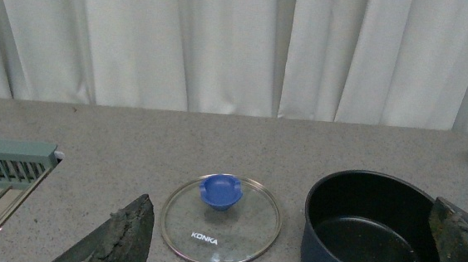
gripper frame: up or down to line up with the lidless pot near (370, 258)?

down

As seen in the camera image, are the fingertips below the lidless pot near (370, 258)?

No.

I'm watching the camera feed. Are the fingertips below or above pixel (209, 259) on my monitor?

Above.

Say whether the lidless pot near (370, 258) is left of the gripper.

No.

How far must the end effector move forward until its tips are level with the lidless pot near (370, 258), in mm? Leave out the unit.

219

